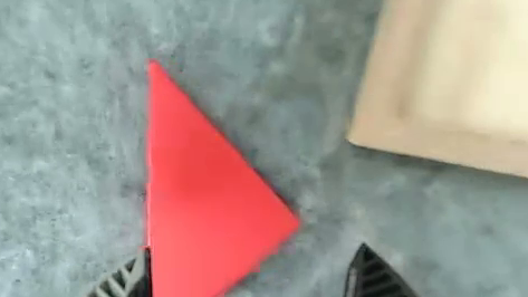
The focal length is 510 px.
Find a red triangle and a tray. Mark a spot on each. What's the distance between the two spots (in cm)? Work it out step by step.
Red triangle: at (202, 207), depth ≈ 15.4 cm
Tray: at (430, 127), depth ≈ 14.3 cm
Gap in the image plane ≈ 6.8 cm
Depth gap = 15.4 - 14.3 = 1.1 cm
Distance = √(gap in the image plane² + depth gap²) = √(6.8² + 1.1²) = 6.9 cm
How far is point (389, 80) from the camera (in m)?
0.145
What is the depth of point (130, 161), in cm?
15.2
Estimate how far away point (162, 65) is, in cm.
14.4
